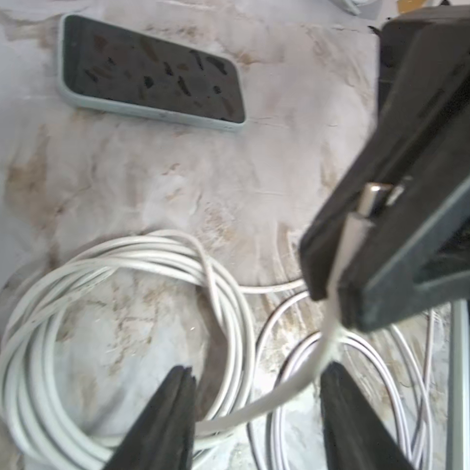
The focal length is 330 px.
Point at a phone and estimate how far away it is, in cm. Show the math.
Location: (123, 70)
Edge pixels: (57, 56), (241, 93)
Span in the image = √((241 - 57)² + (93 - 56)²) = 188 px
True span ≈ 14.3 cm
Depth = focal length · true span / span in the image = 330 · 14.3 / 188 = 25.1 cm
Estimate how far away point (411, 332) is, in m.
0.314
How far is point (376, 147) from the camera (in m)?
0.076
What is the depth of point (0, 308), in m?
0.169
